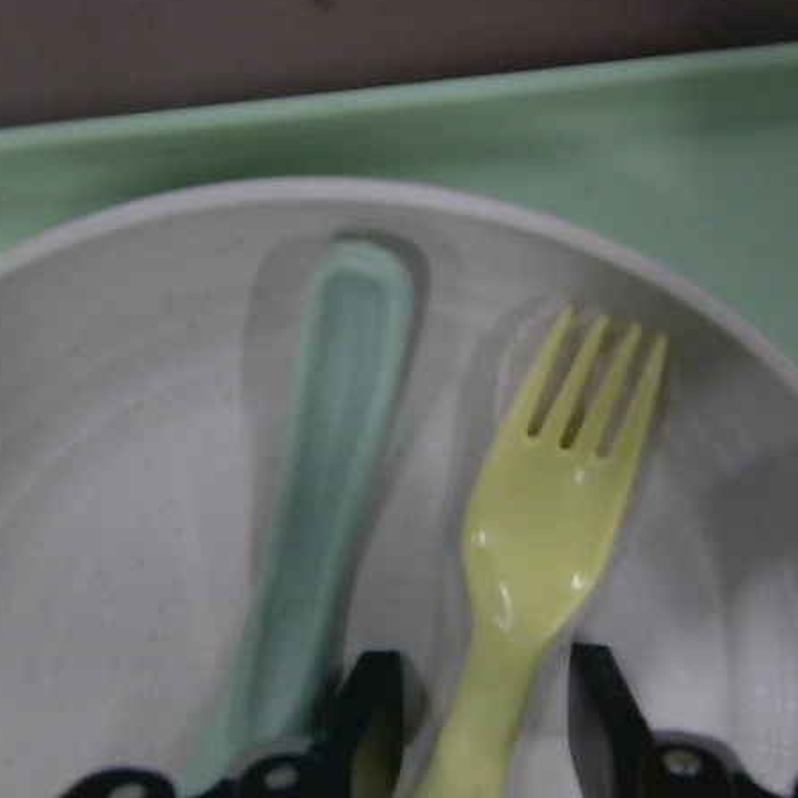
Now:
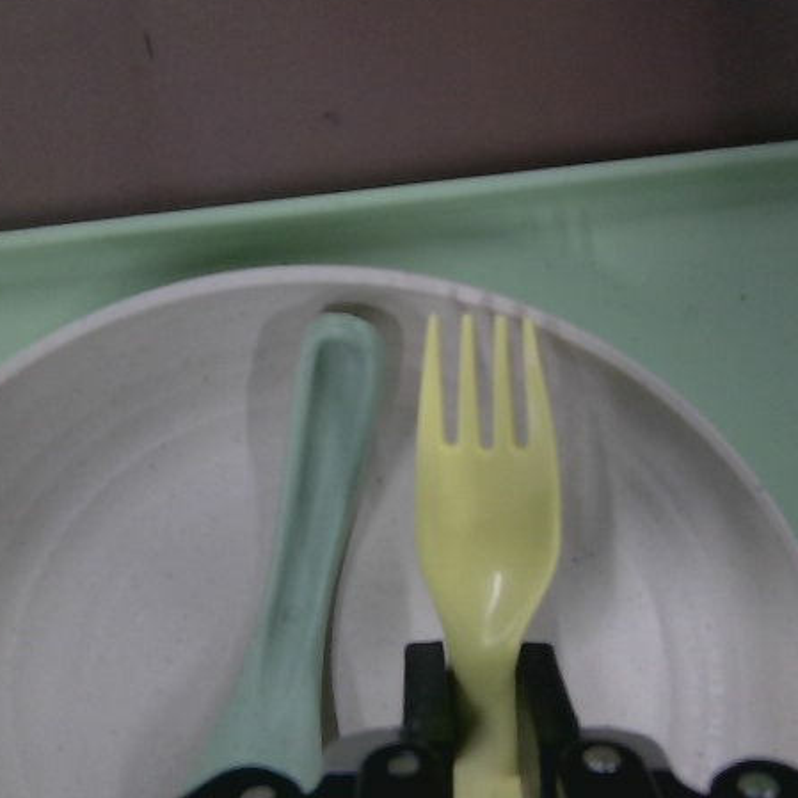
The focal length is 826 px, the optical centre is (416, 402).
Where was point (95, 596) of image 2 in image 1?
[52, 585]
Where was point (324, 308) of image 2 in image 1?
[335, 235]
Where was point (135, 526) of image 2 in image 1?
[102, 502]
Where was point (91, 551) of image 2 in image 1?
[48, 531]
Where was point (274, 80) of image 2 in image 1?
out of view
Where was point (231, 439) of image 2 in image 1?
[221, 399]
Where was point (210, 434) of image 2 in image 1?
[195, 392]
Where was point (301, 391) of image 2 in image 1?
[307, 341]
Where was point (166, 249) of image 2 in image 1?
[143, 162]
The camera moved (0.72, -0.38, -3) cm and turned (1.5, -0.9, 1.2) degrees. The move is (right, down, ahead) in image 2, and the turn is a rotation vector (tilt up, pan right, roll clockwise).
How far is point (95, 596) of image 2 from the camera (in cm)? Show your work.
In image 1: (52, 585)
Lens distortion: small
Corrected for the turn = (52, 585) rotated by (-1.5, 0.9, -1.2) degrees = (69, 614)
Shift in x = 69 − 95 = -26 px
Pixels from centre = 69 − 416 = -347 px
Depth = (focal length × move right − pixels from centre × move ahead) / shift = (826 × 0.72 − (-347) × (-3)) / (-26) = (594.72 − 1041) / (-26) = -446.28 / (-26) = 17.2 cm
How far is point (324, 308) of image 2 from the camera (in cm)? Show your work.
In image 1: (335, 235)
Lens distortion: small
Corrected for the turn = (335, 235) rotated by (-1.5, 0.9, -1.2) degrees = (345, 259)
Shift in y = 259 − 308 = -49 px
Pixels from centre = 259 − 402 = -143 px
Depth = (focal length × move down − pixels from centre × move ahead) / shift = (826 × (-0.38) − (-143) × (-3)) / (-49) = (-313.88 − 429) / (-49) = -742.88 / (-49) = 15.2 cm
